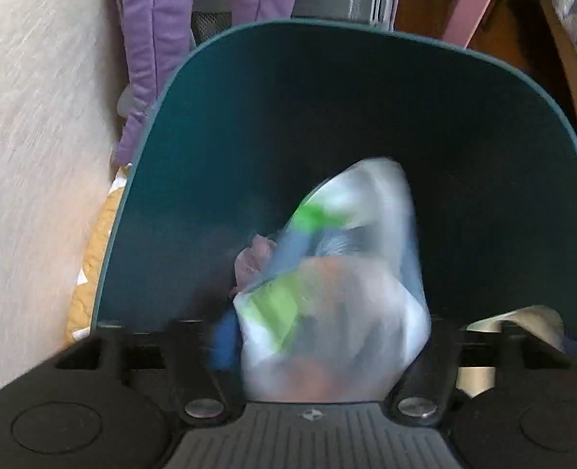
The real-world distance between the spot at (312, 143) and the spot at (191, 384) is approximately 8.8 inches.
Of the spot at (574, 233) and the spot at (527, 229), the shallower in depth is the spot at (574, 233).
Between the spot at (312, 143) and the spot at (191, 384), the one closer to the camera is the spot at (191, 384).
